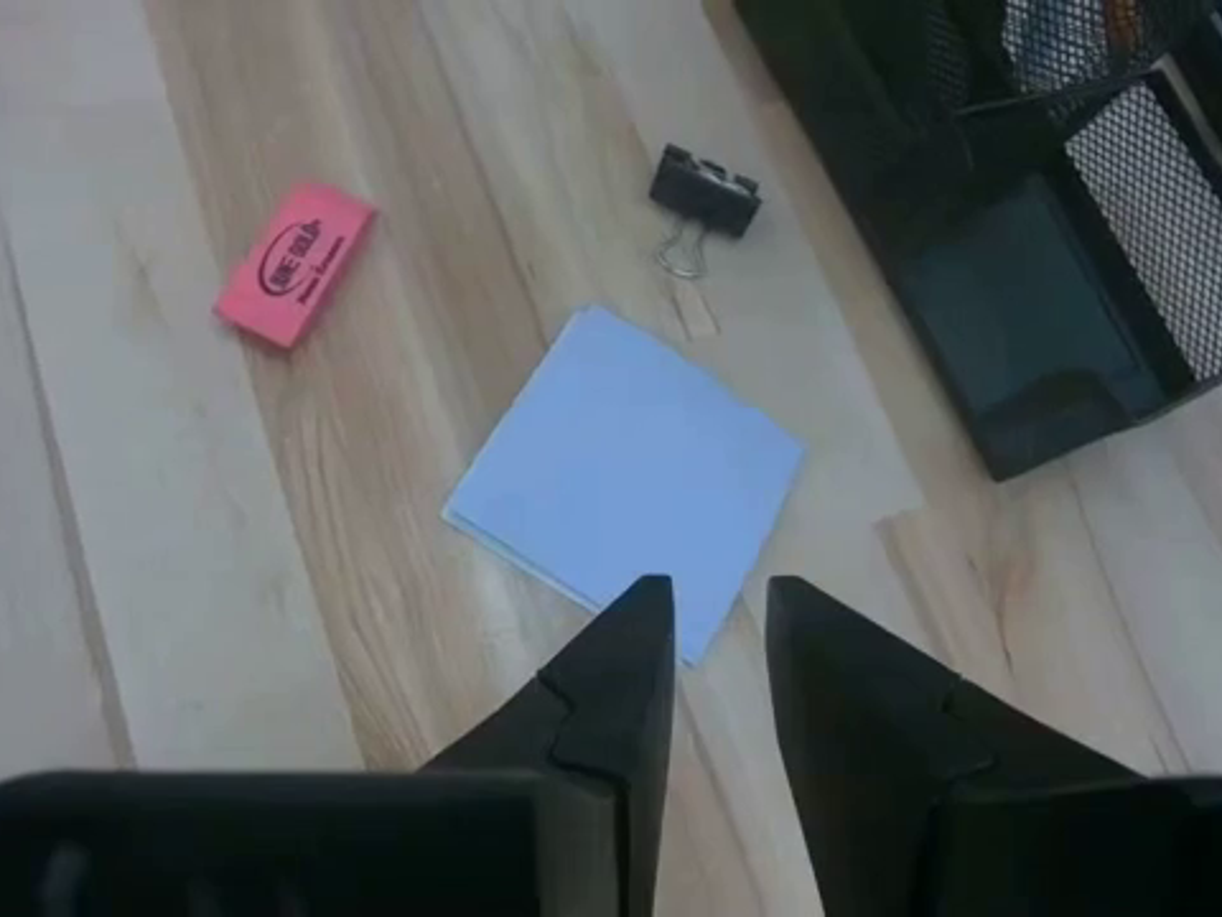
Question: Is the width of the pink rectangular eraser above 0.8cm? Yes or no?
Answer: yes

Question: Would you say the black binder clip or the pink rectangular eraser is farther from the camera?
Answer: My answer is the black binder clip.

